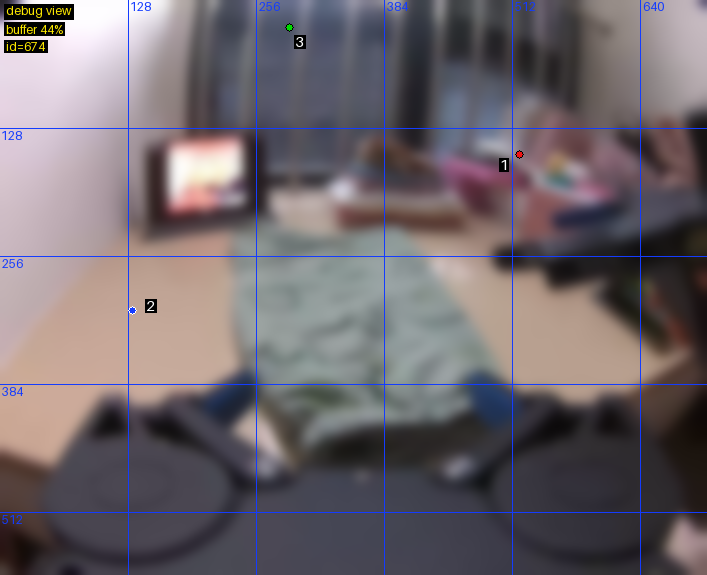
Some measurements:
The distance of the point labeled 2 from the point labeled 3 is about 83.1 centimetres.
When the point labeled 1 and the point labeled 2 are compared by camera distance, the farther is the point labeled 1.
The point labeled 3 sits 67.9 centimetres from the camera.
